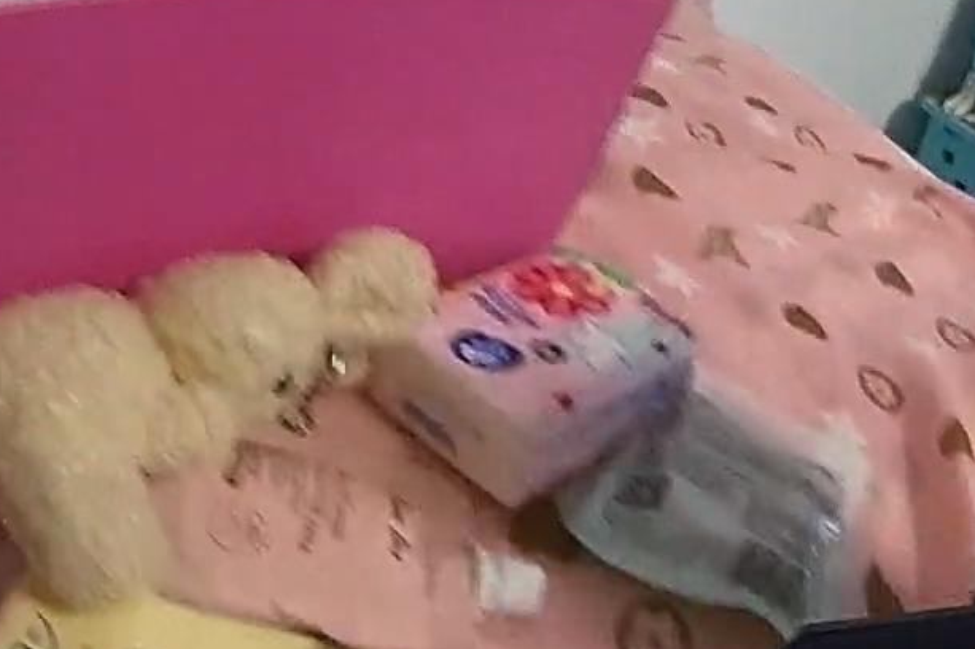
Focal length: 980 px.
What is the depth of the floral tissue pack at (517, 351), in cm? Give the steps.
True size: about 5.5 cm
Opposite edges: (460, 288), (609, 452)
Size in the image = sqrt((609 - 460)^2 + (452 - 288)^2) = 222 px
Depth = focal length * true size / size in the image = 980 * 5.5 / 222 = 24.3 cm
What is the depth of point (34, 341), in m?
0.157
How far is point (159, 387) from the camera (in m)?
0.168
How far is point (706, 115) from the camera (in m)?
0.423
